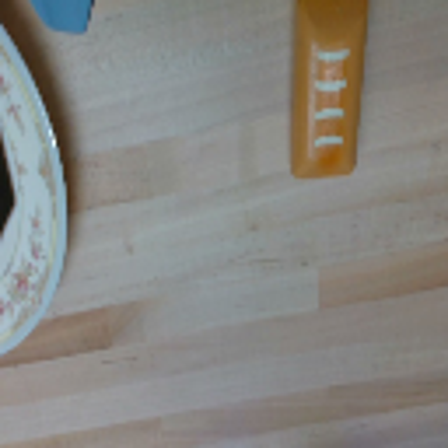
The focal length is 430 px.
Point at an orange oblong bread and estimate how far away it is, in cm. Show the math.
Location: (330, 36)
Edges: (297, 87), (360, 90)
Apparent size = √((360 − 297)² + (90 − 87)²) = 63 px
Actual size ≈ 4.3 cm
Depth = focal length × actual size ÷ apparent size = 430 × 4.3 ÷ 63 = 29.3 cm
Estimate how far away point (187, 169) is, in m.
0.349
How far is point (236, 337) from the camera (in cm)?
41.0
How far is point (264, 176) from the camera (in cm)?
35.2
